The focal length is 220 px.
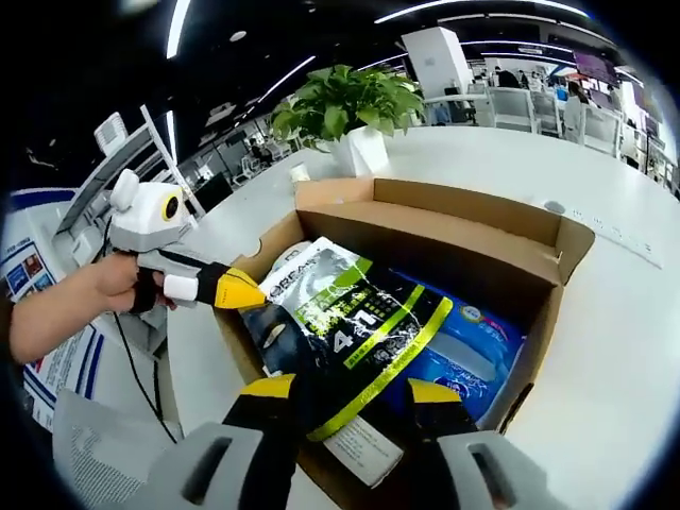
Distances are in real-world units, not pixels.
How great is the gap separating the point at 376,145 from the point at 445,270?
47.7 centimetres

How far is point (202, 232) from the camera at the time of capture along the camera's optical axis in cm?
86.9

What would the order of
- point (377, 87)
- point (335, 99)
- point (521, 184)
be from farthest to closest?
point (335, 99), point (377, 87), point (521, 184)

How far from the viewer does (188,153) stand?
13.029 feet

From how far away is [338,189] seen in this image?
31.9 centimetres

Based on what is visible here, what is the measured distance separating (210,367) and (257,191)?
0.881m

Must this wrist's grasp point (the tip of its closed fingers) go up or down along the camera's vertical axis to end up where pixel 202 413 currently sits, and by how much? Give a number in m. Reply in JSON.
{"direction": "down", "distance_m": 0.127}

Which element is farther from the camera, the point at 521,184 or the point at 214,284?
the point at 521,184

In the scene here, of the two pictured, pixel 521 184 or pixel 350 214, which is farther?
pixel 521 184

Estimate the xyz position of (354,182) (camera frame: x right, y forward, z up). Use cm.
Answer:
(0.7, 33.5, 14.6)

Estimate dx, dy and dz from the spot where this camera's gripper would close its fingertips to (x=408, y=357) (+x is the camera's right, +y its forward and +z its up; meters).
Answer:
(0.022, -0.008, 0.008)

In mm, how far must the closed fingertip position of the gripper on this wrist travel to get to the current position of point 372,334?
20

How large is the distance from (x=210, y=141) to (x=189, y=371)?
6.286 meters

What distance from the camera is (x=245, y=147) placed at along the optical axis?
4.794m

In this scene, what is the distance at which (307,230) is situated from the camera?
282 mm

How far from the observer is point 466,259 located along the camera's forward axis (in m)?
0.133

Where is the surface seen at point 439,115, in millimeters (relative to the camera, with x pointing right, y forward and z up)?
(1646, 3119, 2930)

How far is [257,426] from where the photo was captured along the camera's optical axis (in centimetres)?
6.1

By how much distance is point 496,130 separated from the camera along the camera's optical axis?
570 millimetres

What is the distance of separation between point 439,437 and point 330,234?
0.219m

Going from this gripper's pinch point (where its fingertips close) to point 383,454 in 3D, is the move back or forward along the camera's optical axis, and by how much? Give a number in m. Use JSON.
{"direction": "back", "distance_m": 0.041}

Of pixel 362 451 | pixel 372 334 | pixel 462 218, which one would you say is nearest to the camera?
pixel 362 451

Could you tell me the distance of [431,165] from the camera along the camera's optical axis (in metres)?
0.462

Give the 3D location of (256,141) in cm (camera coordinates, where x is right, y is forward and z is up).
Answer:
(-248.1, 483.8, 353.2)

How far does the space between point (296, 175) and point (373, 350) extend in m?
0.576

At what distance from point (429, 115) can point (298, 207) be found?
435.8 centimetres

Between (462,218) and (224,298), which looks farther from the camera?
(462,218)
